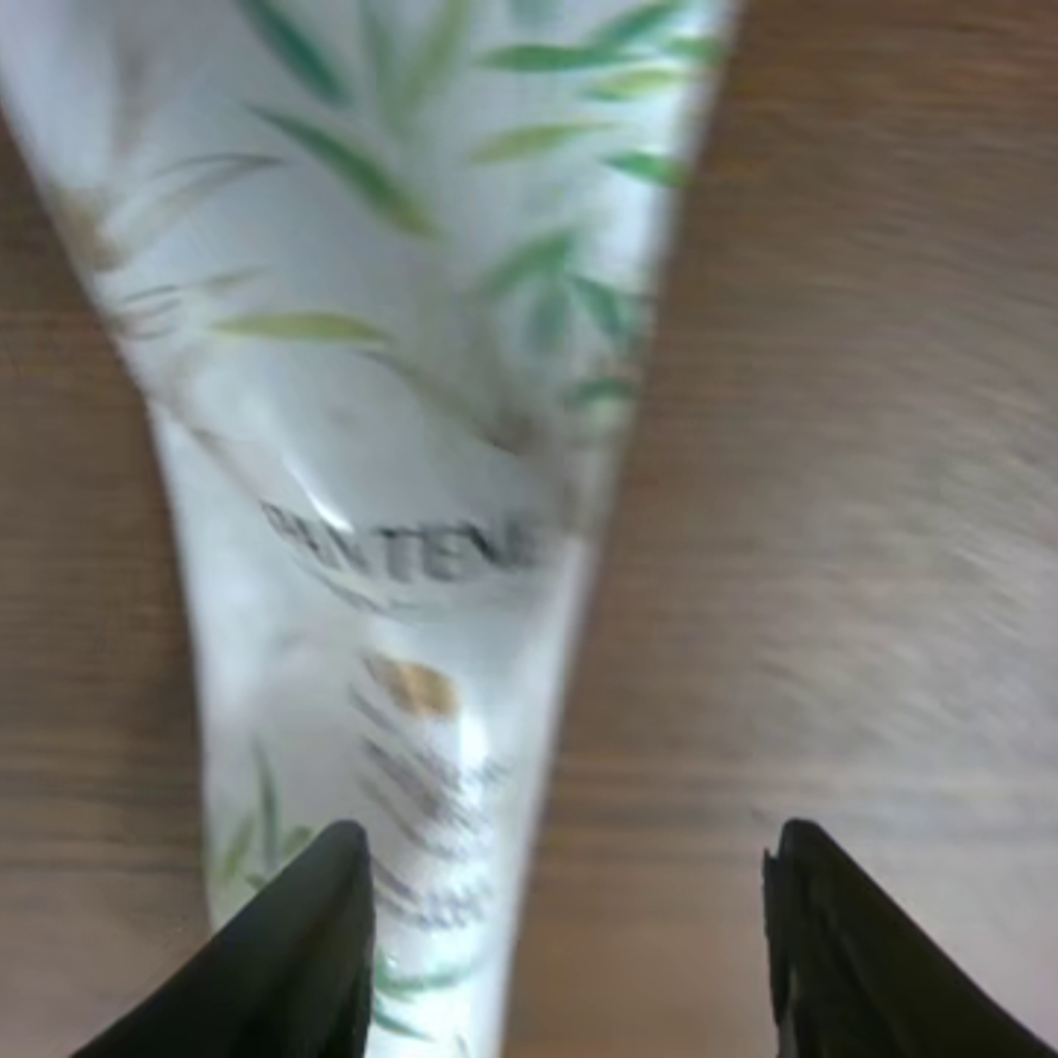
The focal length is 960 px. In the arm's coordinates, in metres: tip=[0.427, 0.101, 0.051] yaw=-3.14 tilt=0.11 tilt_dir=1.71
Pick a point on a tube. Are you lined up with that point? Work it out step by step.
Tube: at (360, 180)
Going straight down, the gripper lands at: (551, 583)
Offset right in the image ≈ -0.021 m
Offset up in the image ≈ 0.058 m
Image right, in the arm's axes = (cos(yaw), sin(yaw)) = (cos(-3.14), sin(-3.14)) = (-1.000, -0.002)
Image up, in the arm's axes = (-sin(yaw), cos(yaw)) = (0.002, -1.000)
Move = offset right × image right + offset up × image up = -0.021 × (-1.000, -0.002) + 0.058 × (0.002, -1.000) = (0.021, -0.058) m
New position = tip + move = (0.427, 0.101) + (0.021, -0.058) = (0.448, 0.043) m
Distance to move = √(0.021² + (-0.058)²) = 0.062 m
Lined up (within 0.02 m)? 0.062 ≥ 0.02, so no
